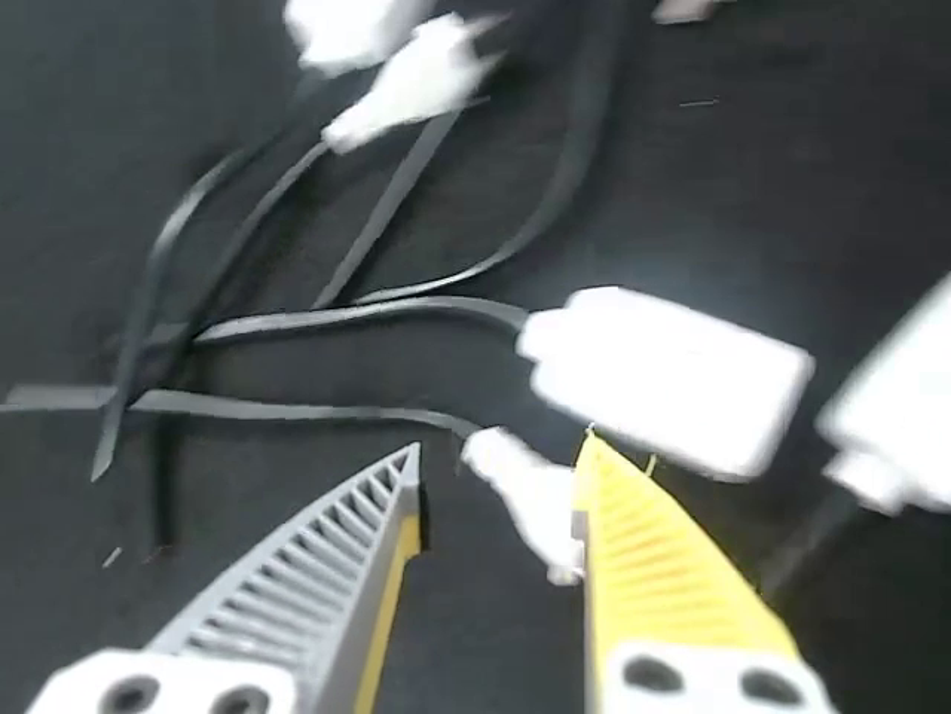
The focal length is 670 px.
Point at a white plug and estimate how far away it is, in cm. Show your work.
Location: (431, 78)
Edge pixels: (387, 62), (441, 112)
Size in pixels = √((441 − 387)² + (112 − 62)²) = 74 px
Physical size ≈ 2.0 cm
Distance from the camera = focal length × physical size ÷ size in pixels = 670 × 2.0 ÷ 74 = 18.1 cm
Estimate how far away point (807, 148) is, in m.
0.18
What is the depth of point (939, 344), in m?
0.14
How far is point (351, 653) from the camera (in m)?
0.09
